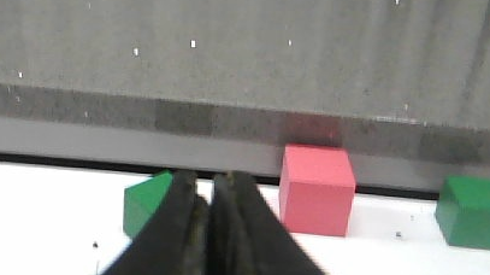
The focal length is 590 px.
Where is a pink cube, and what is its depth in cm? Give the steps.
Location: (318, 185)
Opposite edges: (313, 232), (321, 147)
Span in the image = sqrt((321 - 313)^2 + (232 - 147)^2) = 85 px
Real span ≈ 8.0 cm
Depth = focal length * real span / span in the image = 590 * 8.0 / 85 = 55.5 cm
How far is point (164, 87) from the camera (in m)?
0.59
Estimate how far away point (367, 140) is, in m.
0.58
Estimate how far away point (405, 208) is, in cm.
59.9
